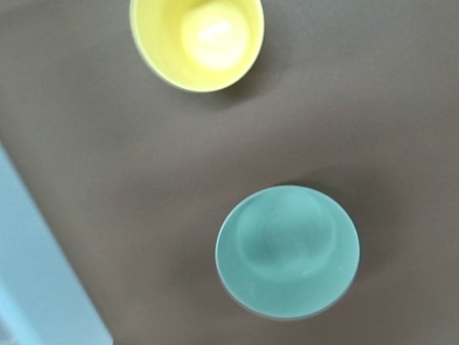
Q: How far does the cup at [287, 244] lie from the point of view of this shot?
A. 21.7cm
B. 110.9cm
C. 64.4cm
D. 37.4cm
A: D
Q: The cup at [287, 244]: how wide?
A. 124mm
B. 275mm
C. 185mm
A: A
